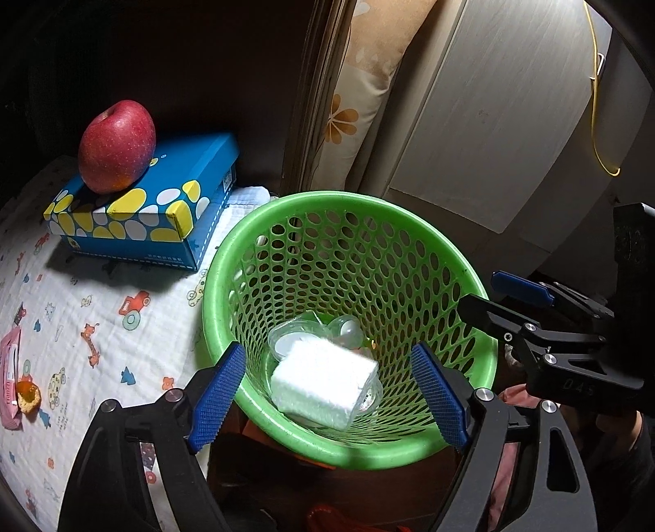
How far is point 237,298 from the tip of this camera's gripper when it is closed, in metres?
0.12

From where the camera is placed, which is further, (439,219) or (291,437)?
(439,219)

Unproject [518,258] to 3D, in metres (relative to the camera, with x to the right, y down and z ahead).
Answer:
(0.657, -0.070, 0.681)

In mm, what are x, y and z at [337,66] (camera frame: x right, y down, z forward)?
(24, -468, 411)

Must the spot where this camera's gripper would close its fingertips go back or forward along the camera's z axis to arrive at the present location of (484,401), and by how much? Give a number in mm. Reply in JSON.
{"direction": "back", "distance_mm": 65}

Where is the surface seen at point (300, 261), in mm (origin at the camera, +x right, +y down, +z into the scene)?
(-34, -21, 317)

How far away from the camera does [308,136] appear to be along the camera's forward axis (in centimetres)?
30.3

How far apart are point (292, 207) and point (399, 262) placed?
0.15 meters

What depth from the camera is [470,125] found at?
0.38 meters

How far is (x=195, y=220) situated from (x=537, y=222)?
0.86 meters

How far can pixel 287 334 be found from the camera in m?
0.38

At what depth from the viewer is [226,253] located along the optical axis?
0.621ft

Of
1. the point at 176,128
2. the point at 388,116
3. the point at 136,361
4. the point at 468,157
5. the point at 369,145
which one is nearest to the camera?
the point at 136,361

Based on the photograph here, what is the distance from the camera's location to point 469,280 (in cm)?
24.7

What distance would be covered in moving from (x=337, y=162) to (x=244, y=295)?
492 millimetres

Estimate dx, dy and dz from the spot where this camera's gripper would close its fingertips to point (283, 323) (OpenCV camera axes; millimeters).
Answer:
(-68, 36, 261)

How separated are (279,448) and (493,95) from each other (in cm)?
78.3

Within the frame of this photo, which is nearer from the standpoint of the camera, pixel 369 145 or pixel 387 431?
pixel 387 431

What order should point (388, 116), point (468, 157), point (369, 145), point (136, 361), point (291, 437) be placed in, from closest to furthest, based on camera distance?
point (291, 437) → point (136, 361) → point (468, 157) → point (388, 116) → point (369, 145)

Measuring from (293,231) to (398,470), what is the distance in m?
0.81

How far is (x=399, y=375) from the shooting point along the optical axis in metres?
0.33

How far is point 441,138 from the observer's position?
427 mm

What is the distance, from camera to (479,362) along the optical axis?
196 mm

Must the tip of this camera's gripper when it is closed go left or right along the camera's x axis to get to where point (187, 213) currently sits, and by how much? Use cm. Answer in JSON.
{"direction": "left", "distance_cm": 11.5}

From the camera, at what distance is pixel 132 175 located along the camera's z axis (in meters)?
0.16

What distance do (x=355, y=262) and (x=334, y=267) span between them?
3.0 cm

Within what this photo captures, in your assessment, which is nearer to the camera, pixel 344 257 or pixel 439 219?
pixel 344 257
